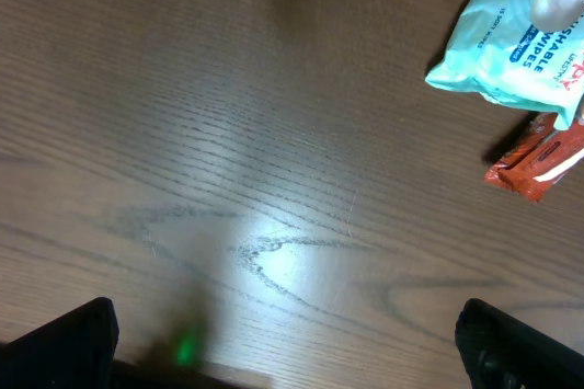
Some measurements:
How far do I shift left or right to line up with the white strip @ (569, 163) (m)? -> right 0.174m
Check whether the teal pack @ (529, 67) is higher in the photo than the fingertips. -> yes
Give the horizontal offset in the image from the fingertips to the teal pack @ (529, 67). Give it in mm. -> right 128mm
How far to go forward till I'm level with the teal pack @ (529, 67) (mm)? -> roughly 124mm
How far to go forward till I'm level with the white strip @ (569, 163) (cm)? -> roughly 13.2cm
